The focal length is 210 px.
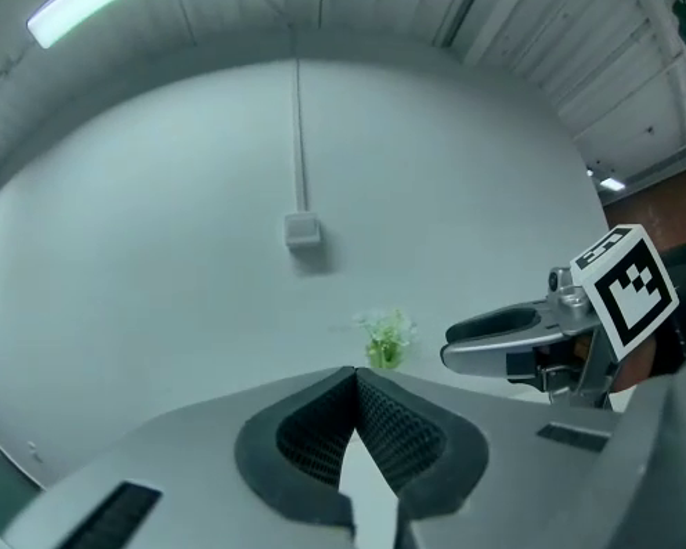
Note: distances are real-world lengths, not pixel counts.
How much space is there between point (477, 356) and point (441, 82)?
1.228 meters

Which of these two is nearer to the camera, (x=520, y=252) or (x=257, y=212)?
(x=257, y=212)

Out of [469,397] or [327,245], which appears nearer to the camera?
[469,397]

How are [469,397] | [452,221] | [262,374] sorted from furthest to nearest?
[452,221]
[262,374]
[469,397]

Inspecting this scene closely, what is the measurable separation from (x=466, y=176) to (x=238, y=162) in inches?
30.99

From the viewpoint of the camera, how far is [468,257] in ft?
1.983

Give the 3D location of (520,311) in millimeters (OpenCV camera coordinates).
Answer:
(182, 41, 174)

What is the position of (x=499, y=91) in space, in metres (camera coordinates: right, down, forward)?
(0.935, -1.092, 0.800)

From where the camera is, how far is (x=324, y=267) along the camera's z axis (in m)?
0.551

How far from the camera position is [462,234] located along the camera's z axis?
0.613m

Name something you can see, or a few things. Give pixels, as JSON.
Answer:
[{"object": "point", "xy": [356, 375]}]

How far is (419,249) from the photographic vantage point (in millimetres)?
588

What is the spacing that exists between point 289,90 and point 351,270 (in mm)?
729

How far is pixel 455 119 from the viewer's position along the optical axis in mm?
694

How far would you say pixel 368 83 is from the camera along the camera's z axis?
0.669m

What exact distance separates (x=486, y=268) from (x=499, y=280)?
0.237 ft

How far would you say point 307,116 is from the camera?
0.613m

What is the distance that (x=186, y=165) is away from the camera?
21.45 inches
